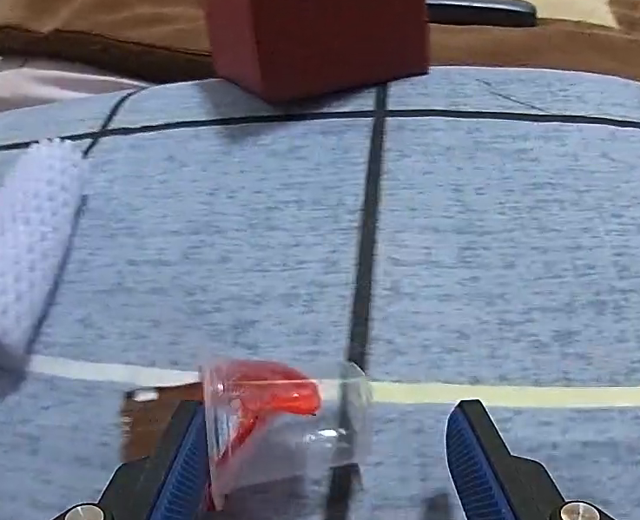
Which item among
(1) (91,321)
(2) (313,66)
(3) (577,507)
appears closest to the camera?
(3) (577,507)

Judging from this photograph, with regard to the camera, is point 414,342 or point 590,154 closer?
point 414,342

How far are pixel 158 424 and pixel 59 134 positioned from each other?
0.23m

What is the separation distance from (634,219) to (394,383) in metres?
0.12

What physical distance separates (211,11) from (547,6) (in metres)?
0.40

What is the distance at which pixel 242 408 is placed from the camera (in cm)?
11.7

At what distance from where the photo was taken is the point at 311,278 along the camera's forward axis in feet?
0.61

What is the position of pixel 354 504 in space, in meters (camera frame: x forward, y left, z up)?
(0.128, -0.009, -0.063)

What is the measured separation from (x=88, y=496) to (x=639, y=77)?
17.86 inches

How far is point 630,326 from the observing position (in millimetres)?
151

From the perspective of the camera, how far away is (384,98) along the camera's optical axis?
0.885 ft

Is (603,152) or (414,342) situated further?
(603,152)

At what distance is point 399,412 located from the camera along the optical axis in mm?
146

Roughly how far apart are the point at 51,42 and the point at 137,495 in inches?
21.39

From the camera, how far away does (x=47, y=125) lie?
1.033 ft

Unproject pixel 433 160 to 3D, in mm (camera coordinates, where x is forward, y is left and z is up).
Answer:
(227, -49, 44)

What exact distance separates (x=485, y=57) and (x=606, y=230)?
10.77 inches

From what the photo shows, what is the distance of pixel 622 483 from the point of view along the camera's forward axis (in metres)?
0.12

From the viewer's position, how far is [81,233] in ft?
0.74

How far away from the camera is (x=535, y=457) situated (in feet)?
0.42

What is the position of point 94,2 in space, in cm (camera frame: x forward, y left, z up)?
(52.6, 25.8, 29.8)

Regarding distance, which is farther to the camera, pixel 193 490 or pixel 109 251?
pixel 109 251

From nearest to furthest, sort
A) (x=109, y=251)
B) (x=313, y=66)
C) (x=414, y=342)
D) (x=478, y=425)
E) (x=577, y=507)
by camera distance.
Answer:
(x=577, y=507)
(x=478, y=425)
(x=414, y=342)
(x=109, y=251)
(x=313, y=66)
